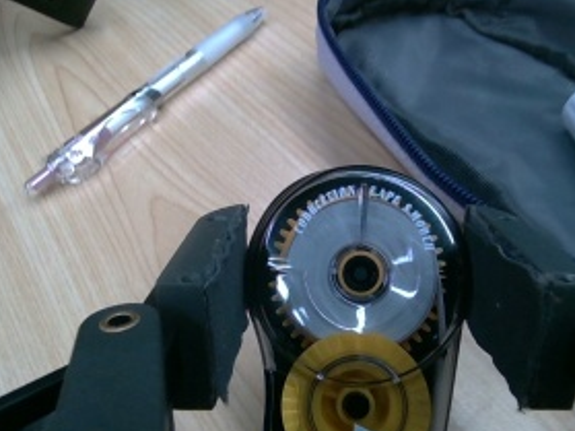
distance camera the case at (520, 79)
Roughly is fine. approx. 19 cm
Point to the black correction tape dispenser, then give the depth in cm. (357, 314), 8 cm
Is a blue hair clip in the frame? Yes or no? no
